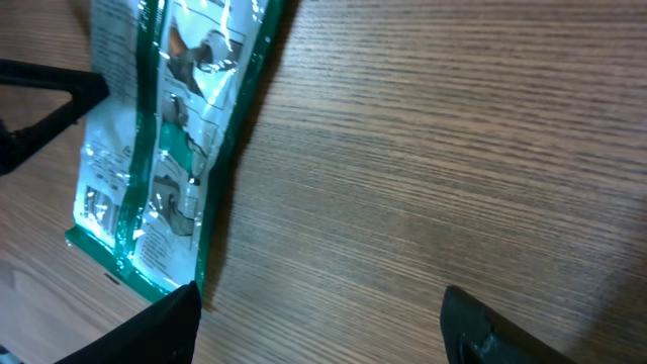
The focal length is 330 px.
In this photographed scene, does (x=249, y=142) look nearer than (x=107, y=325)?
Yes

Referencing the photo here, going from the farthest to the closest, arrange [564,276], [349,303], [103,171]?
[103,171] → [349,303] → [564,276]

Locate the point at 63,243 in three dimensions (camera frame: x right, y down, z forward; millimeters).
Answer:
(-254, 61, 320)

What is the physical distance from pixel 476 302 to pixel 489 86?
8.7cm

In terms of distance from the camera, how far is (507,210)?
13.7 centimetres

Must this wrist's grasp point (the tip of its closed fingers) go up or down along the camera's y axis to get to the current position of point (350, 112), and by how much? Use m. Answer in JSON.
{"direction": "up", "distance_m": 0.067}

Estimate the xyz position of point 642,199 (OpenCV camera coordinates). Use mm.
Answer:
(115, 7, 116)

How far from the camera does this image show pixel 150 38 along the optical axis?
19.1 cm

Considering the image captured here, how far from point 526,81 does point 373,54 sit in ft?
0.20

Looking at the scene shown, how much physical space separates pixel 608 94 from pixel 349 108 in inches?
3.81

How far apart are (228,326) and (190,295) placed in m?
0.17

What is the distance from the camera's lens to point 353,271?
0.18 meters

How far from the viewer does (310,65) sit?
0.16 metres

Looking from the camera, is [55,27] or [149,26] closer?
[149,26]

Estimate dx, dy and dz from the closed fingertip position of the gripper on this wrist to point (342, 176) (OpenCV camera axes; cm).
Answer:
(1.1, -3.7, 7.2)

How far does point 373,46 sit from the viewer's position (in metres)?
0.14

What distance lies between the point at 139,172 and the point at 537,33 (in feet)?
0.78

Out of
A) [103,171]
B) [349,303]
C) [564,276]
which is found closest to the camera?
[564,276]

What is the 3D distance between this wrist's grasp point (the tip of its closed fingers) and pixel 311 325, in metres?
0.12

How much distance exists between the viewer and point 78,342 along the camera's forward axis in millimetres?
365

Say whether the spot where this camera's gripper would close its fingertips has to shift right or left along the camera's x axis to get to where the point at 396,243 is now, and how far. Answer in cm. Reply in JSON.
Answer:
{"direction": "right", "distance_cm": 3.8}

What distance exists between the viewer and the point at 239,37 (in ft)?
0.53

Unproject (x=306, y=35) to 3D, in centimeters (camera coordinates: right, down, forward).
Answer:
(-0.6, -6.9, 15.6)

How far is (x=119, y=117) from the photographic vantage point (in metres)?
0.22

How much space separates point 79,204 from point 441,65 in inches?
11.13

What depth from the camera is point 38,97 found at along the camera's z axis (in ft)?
0.90
